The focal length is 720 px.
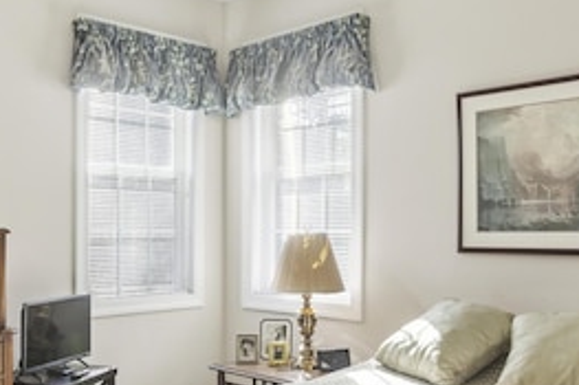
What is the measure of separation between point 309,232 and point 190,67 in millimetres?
1274

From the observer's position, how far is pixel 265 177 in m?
4.55

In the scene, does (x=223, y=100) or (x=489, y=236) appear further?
(x=223, y=100)

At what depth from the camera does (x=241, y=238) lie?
15.1ft

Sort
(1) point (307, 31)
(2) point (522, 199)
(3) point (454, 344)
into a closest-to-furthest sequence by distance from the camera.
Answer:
(3) point (454, 344), (2) point (522, 199), (1) point (307, 31)

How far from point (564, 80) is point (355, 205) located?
1.24 metres

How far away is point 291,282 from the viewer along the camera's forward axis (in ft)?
12.0

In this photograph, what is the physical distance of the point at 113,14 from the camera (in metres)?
4.18

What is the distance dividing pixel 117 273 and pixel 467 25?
7.62 feet

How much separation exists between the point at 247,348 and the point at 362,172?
3.89 ft

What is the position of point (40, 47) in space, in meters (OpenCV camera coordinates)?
(-1.35, -0.79, 3.84)

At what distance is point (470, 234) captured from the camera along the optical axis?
3.54 metres

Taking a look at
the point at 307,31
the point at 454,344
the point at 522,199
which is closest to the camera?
the point at 454,344

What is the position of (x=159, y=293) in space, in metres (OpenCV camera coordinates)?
(-0.81, 0.63, 4.36)

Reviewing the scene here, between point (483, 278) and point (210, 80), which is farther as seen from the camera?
point (210, 80)

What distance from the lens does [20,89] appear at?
3.74 metres

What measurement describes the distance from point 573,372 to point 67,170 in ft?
8.91

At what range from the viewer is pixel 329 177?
4224 mm

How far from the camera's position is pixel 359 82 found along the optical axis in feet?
12.9

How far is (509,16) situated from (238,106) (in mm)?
1716

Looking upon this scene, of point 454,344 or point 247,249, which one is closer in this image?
point 454,344

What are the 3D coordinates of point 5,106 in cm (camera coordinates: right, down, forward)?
(-149, -45, 366)

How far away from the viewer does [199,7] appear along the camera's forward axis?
468cm
